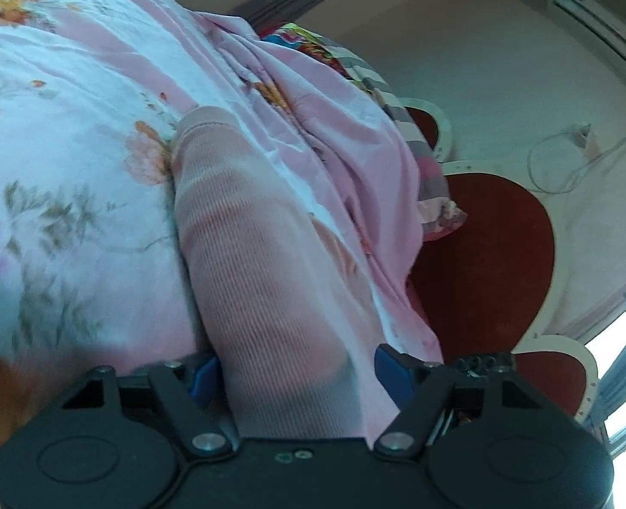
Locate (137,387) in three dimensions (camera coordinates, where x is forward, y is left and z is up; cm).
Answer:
(7.6, 5.1, -3.8)

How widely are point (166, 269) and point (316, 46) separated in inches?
29.68

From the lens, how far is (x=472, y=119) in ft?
3.586

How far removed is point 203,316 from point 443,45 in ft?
5.559

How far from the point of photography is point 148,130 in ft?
0.551

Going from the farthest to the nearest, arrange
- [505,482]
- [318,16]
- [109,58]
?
[318,16], [109,58], [505,482]

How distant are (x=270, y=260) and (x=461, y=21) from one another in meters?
1.857

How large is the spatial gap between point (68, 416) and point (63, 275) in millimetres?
44

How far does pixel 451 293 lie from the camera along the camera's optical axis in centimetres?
94.6

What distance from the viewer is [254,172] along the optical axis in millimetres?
151

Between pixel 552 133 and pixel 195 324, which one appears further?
pixel 552 133

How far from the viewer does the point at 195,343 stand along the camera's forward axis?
0.116m

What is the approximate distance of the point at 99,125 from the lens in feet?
0.412

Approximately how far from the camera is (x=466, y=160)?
1066 millimetres

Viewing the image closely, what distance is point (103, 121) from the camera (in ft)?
0.429

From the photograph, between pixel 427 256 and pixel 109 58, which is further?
pixel 427 256

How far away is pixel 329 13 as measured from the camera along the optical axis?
133.4 cm

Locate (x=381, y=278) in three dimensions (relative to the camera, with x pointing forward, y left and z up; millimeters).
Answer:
(640, -141, -48)

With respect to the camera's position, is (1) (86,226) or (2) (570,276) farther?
(2) (570,276)

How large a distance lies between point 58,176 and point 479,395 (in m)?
0.162

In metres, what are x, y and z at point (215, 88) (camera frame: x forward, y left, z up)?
(0.365, 0.126, 0.221)

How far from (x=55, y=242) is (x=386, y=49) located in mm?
1734

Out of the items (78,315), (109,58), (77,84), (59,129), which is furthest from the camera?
(109,58)
